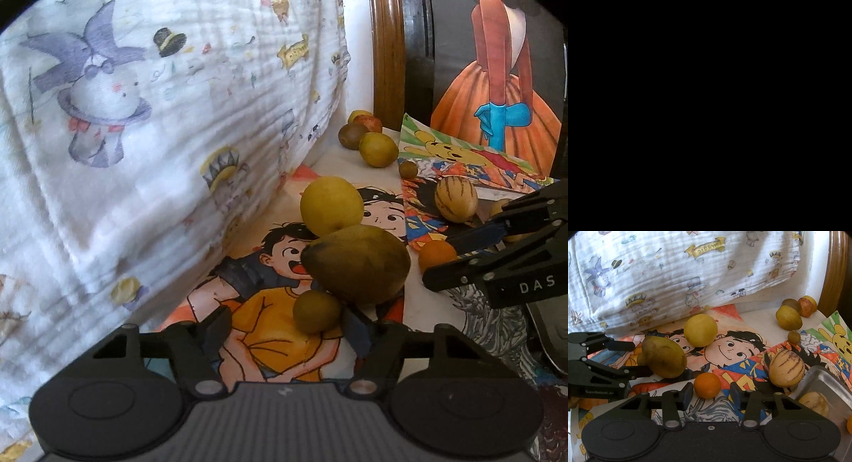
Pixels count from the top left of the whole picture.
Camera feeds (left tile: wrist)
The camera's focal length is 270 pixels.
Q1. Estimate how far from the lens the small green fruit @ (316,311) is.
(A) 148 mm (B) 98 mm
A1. (A) 148 mm

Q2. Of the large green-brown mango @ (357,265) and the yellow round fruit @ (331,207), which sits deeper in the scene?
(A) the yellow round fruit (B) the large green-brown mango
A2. (A) the yellow round fruit

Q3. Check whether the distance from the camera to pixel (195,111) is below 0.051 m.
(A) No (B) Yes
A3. (A) No

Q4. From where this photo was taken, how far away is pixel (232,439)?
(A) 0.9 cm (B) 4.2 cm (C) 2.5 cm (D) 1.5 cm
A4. (B) 4.2 cm

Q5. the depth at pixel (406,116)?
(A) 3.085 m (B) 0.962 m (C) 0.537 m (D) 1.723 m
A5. (C) 0.537 m

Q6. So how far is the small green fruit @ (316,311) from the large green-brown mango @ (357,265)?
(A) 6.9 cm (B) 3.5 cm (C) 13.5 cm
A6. (B) 3.5 cm

